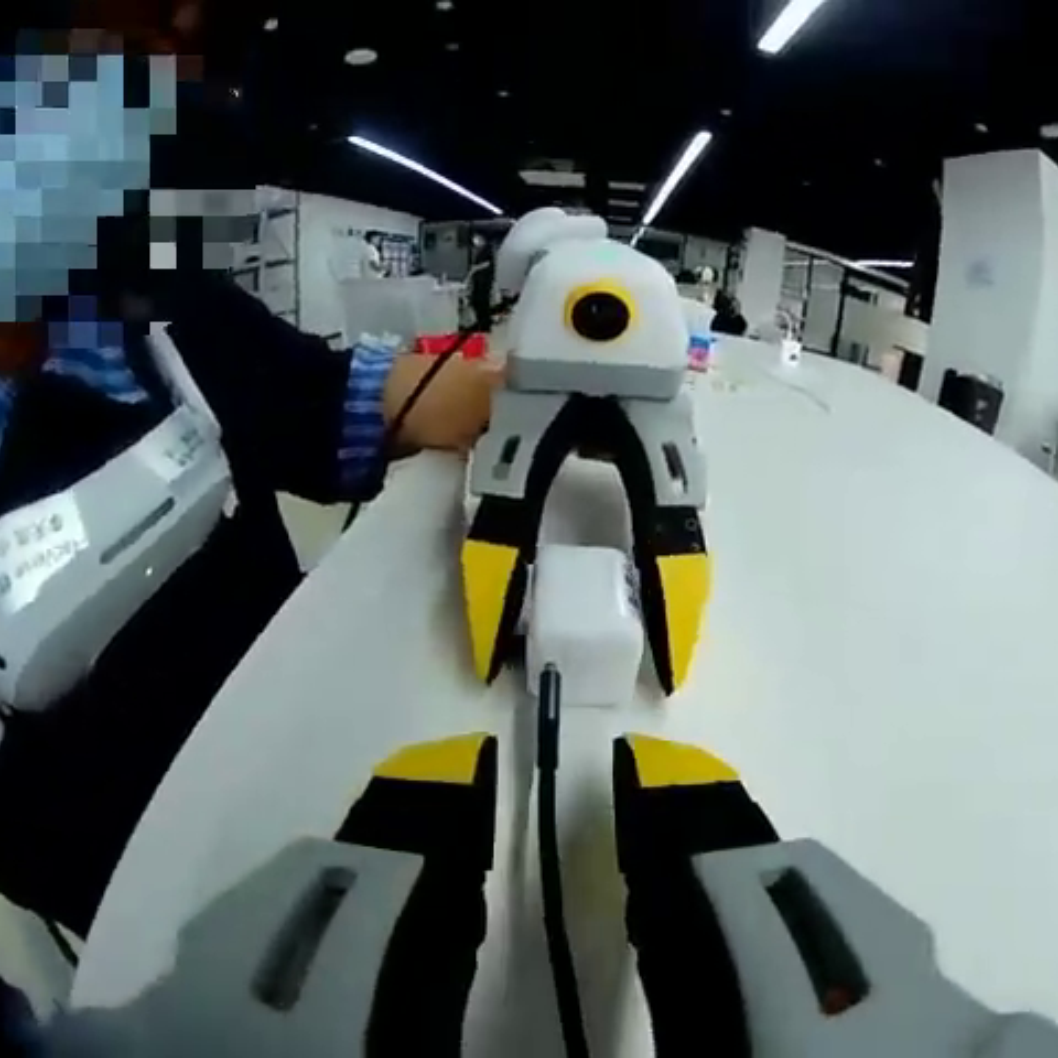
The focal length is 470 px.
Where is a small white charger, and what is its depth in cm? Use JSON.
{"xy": [585, 622], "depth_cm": 14.5}
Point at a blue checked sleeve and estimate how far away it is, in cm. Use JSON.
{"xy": [364, 428], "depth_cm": 33.2}
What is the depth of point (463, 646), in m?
0.178
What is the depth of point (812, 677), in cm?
16.9
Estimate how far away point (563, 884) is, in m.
0.100
